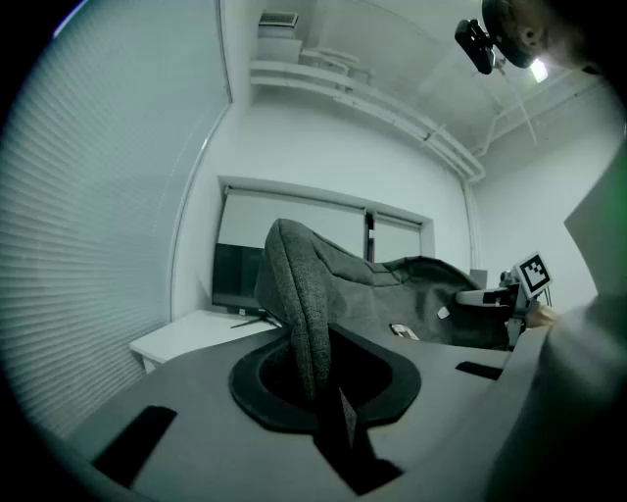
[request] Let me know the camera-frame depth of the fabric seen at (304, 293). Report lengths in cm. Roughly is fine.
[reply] 10 centimetres
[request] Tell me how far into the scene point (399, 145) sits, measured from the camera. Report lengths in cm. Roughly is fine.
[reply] 144 centimetres
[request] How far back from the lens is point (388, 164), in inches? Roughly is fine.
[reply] 53 inches
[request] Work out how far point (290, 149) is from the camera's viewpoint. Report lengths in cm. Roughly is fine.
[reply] 110 centimetres
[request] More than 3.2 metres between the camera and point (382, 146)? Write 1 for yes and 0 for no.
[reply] 0
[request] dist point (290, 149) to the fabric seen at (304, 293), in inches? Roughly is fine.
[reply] 54 inches
